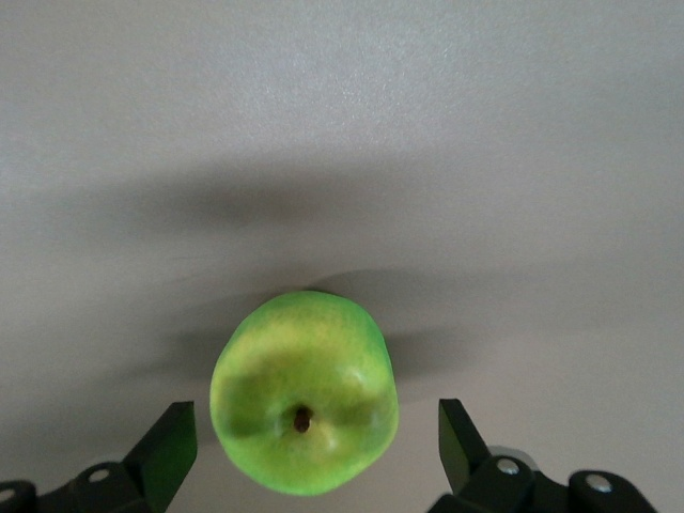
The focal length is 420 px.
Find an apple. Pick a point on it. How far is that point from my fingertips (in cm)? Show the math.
Where the fingertips would meet: pixel (317, 408), depth ≈ 16.4 cm
Apple: pixel (305, 405), depth ≈ 16.1 cm
Forward = object depth - fingertip depth = 16.1 - 16.4 = -0.3 cm
Right of the fingertips ≈ -0.5 cm
Down from the fingertips ≈ -0.2 cm
Distance = √(forward² + right² + down²) = √((-0.3)² + (-0.5)² + (-0.2)²) = 0.6 cm
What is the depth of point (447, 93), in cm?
18.6
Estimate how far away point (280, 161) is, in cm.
19.0
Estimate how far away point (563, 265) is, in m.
0.21
